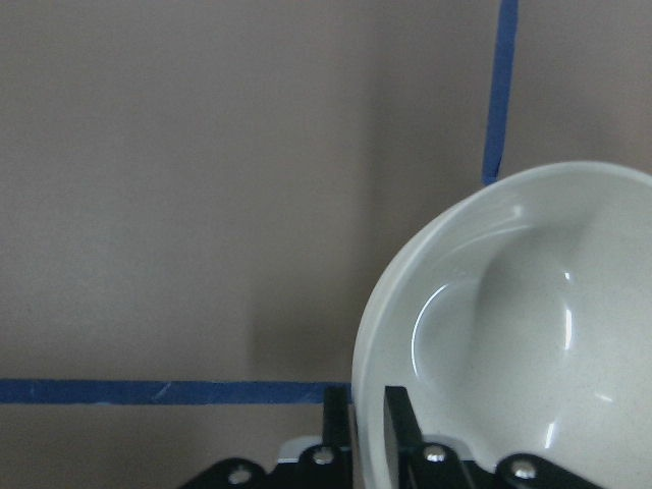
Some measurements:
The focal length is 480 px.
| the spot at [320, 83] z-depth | 7.9 inches |
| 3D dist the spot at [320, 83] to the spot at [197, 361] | 5.1 inches |
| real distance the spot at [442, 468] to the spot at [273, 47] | 6.5 inches |
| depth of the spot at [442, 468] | 4.2 inches |
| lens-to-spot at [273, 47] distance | 7.7 inches |
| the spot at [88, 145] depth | 7.3 inches |
